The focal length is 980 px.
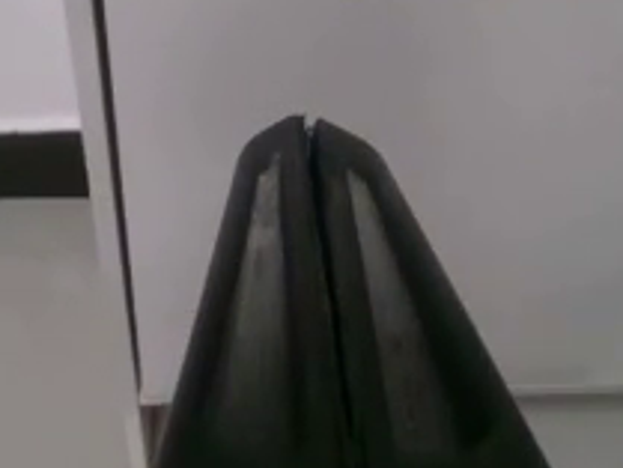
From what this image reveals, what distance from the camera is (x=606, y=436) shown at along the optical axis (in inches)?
28.56

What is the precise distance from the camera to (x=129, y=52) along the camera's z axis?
1.144 feet

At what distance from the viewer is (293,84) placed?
1.222 ft

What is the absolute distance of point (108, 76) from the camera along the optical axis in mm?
359

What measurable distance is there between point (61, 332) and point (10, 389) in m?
0.058

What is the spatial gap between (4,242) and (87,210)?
74 mm

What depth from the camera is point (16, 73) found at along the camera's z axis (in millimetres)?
711

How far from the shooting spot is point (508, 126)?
40.4 centimetres

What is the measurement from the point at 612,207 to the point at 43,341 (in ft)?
1.478

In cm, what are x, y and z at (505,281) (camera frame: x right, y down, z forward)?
(9.4, 2.3, 48.9)

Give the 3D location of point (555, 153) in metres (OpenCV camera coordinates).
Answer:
(0.102, -0.035, 0.421)

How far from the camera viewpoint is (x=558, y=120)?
0.405 metres

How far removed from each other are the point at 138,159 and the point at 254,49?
73 millimetres

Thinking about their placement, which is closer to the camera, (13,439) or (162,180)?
(162,180)

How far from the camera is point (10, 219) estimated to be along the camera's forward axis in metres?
0.785

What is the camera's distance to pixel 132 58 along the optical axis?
351 millimetres

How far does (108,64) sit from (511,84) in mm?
158

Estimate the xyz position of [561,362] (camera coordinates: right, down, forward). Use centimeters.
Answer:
(13.9, 7.2, 56.0)
